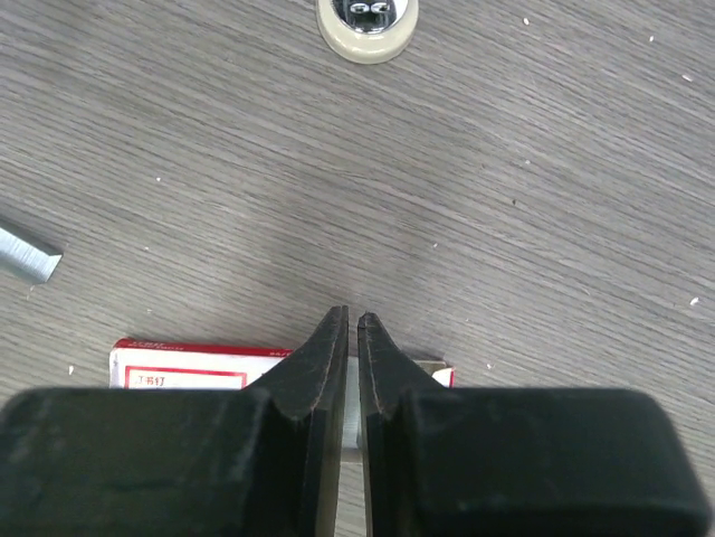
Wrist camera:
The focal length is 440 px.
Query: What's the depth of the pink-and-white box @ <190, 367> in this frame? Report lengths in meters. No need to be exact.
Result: 0.15m
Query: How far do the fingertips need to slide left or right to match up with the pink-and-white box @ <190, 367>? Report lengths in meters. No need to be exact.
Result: 0.06m to the left
